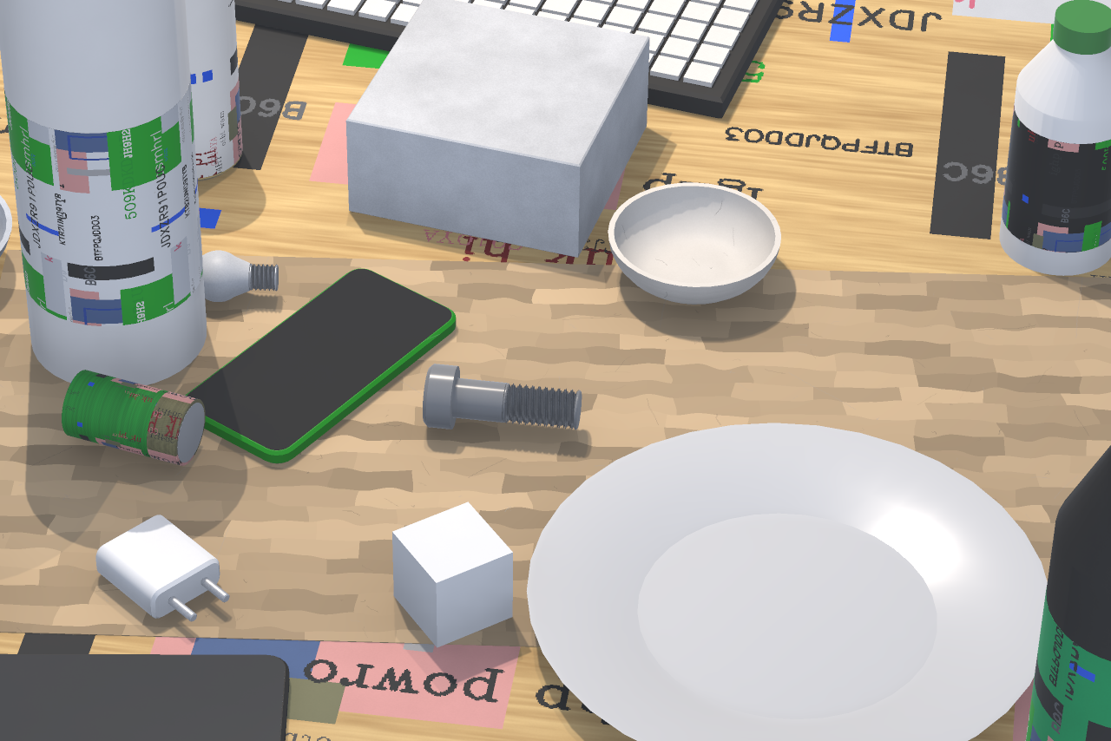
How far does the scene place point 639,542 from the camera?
1.646m

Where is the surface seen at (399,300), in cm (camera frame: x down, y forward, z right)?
(-3.5, 178.5, -7.9)

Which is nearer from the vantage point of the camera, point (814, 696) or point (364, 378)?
point (814, 696)

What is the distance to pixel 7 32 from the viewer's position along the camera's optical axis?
1.629m

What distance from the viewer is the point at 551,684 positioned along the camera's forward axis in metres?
1.585

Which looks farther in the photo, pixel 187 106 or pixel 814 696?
pixel 187 106

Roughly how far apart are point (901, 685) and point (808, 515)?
0.390 feet

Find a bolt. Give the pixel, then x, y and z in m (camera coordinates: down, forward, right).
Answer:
[494, 401], at (0.015, 1.703, -0.030)

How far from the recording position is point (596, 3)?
6.502ft

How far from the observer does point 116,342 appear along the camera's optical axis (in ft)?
5.649

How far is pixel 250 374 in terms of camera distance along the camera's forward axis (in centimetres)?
173.8

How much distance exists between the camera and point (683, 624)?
1609mm

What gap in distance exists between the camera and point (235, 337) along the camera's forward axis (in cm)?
177.4

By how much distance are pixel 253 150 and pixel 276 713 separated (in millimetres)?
437

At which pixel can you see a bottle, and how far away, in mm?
(1062,149), 1772 mm

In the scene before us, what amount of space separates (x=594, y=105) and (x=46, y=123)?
0.319 meters

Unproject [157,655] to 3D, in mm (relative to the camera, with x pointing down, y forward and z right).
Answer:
(128, 1584, -179)

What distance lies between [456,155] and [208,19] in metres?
0.145

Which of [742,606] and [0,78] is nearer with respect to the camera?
[742,606]
